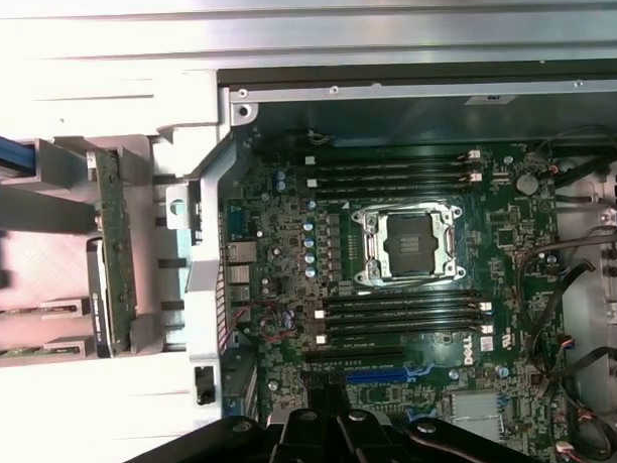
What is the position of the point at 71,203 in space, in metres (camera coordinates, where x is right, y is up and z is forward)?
(-0.208, 0.025, 0.343)

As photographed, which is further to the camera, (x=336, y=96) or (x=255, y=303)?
(x=255, y=303)

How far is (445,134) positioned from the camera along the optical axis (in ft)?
1.131

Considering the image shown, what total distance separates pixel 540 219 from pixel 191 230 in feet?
1.051

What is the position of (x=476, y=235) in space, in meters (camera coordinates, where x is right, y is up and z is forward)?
(0.156, -0.004, 0.369)

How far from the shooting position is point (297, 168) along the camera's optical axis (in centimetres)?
36.4

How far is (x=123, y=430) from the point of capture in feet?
1.204

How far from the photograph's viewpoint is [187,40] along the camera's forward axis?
389mm

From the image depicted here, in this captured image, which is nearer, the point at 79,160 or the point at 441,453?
the point at 441,453

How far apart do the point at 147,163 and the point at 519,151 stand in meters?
0.352

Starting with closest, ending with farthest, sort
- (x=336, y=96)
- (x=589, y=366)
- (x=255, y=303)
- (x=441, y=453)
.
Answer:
1. (x=441, y=453)
2. (x=336, y=96)
3. (x=255, y=303)
4. (x=589, y=366)

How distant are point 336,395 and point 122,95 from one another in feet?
1.207

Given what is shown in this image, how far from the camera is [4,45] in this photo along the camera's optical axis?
1.249ft

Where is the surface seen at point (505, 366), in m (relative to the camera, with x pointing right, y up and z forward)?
(0.182, -0.125, 0.365)

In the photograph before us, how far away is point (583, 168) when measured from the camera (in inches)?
15.09

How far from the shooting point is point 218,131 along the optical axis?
0.709 feet

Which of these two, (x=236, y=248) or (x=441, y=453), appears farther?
(x=236, y=248)

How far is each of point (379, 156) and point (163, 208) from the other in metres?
0.210

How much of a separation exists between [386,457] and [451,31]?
1.375 feet

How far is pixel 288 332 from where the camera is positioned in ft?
1.175

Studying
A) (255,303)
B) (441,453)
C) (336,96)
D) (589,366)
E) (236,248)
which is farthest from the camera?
(589,366)

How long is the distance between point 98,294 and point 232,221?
0.121 metres

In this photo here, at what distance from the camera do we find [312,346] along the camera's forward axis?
1.179 ft
